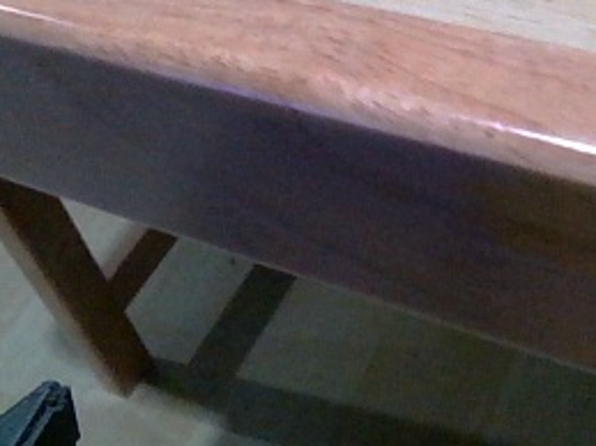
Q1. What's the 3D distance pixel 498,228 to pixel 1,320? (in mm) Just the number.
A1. 964

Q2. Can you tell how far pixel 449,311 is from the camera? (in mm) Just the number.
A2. 138

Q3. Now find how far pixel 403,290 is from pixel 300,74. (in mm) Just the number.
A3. 40

